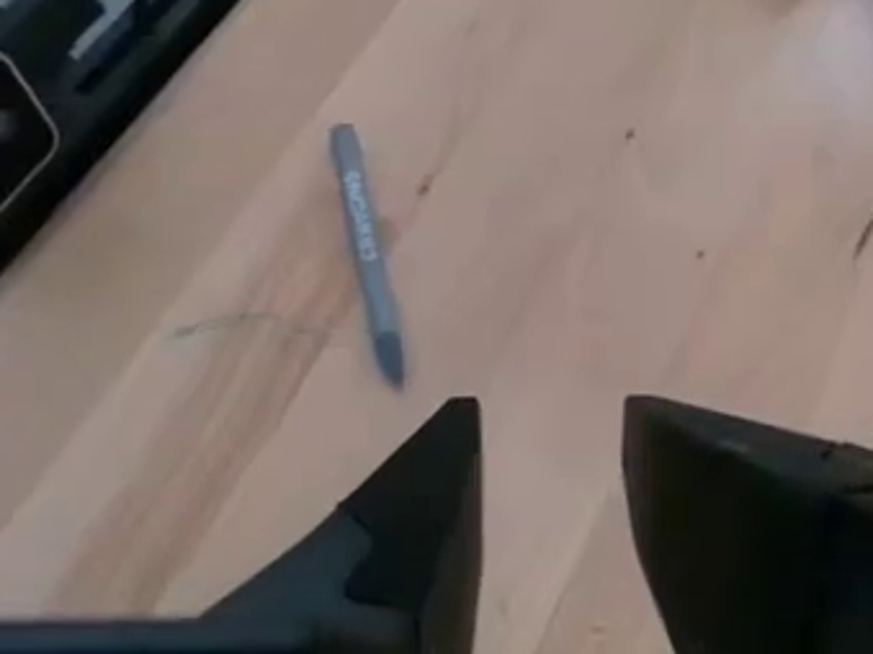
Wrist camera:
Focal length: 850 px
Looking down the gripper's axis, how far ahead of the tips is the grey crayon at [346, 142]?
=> 0.181 m
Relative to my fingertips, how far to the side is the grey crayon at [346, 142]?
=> 0.058 m to the left
